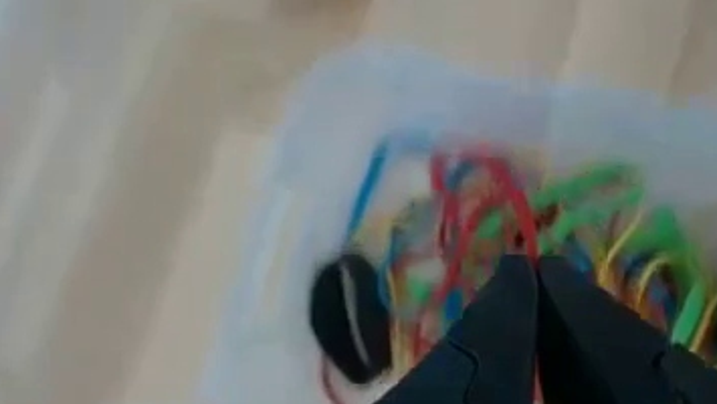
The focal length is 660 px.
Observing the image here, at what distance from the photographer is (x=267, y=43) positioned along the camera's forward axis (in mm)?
312

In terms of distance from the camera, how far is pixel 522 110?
276mm

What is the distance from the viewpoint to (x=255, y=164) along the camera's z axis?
0.996 feet

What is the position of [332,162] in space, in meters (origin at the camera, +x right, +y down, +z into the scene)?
(-0.011, -0.018, 0.294)

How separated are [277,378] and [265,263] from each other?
0.160ft

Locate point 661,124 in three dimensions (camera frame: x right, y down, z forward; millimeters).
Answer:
(127, -33, 259)

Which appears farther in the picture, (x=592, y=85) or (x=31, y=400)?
(x=31, y=400)

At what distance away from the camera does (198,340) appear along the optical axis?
0.297 m

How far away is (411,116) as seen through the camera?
0.289 meters

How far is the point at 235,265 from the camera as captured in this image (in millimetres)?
298

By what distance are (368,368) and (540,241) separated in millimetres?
84

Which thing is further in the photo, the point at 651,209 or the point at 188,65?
the point at 188,65

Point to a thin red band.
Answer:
(477,207)

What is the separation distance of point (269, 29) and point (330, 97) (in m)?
0.047

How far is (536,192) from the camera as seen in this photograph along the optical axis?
9.67 inches

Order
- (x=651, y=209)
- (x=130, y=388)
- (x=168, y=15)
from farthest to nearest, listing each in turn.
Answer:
(x=168, y=15) > (x=130, y=388) > (x=651, y=209)

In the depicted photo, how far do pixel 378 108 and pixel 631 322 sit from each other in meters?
0.225

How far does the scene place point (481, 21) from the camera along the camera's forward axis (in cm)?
28.7
